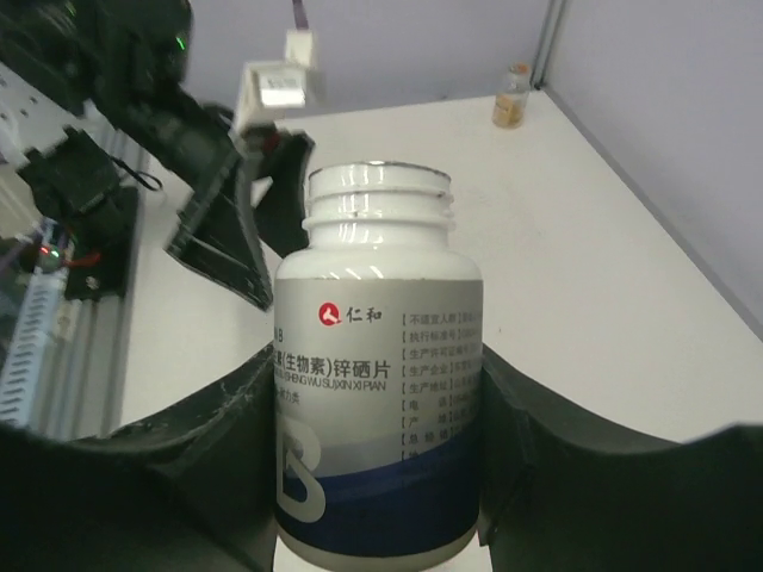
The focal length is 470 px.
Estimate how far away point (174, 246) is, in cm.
32.9
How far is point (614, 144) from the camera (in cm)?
75.2
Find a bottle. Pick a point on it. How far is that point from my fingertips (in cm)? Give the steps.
Where the fingertips would meet: at (378, 344), depth ≈ 14.9 cm
Bottle: at (377, 346), depth ≈ 9.0 cm
Ahead = object depth - fingertip depth = 9.0 - 14.9 = -5.9 cm
Right of the fingertips ≈ 0.0 cm
Down from the fingertips ≈ -0.7 cm
Straight-line distance = √(ahead² + right² + down²) = √((-5.9)² + 0.0² + (-0.7)²) = 5.9 cm
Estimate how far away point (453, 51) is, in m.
0.851
